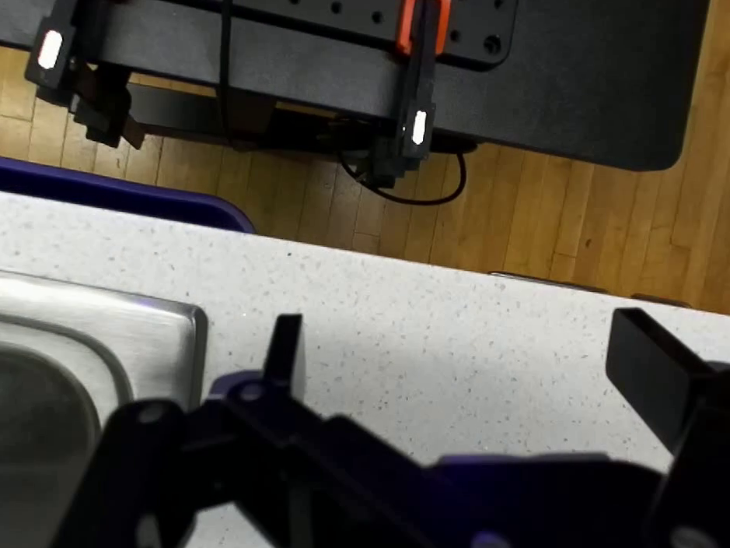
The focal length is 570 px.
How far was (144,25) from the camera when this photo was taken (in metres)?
0.37

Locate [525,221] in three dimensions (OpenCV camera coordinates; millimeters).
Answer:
(396, -130, 1425)

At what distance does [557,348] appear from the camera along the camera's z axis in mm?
357

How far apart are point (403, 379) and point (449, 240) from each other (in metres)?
1.07

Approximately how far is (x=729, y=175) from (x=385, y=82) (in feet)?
4.92

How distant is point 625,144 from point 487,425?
24.7 centimetres

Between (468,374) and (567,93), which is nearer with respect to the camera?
(468,374)

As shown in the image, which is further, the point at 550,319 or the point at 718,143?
the point at 718,143

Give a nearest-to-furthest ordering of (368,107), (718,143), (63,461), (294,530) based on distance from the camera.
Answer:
(294,530) < (63,461) < (368,107) < (718,143)

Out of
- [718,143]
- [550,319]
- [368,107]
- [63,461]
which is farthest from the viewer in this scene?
[718,143]

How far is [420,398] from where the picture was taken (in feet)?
1.12

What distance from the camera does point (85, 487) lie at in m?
0.09

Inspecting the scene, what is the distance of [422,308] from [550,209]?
1.20m

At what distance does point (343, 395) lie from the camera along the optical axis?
0.33m

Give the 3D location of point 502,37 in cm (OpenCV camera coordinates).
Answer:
(9.9, -17.0, 41.4)

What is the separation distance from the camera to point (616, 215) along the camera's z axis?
148.4 centimetres

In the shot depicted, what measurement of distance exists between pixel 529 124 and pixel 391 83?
107 mm

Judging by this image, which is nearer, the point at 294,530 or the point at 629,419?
the point at 294,530

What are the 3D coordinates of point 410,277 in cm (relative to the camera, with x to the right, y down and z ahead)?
(2.6, 0.2, 33.1)

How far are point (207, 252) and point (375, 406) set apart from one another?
0.429ft

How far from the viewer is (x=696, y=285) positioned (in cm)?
155.3

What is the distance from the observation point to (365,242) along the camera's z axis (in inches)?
52.46

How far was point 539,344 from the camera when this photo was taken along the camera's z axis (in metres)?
0.35
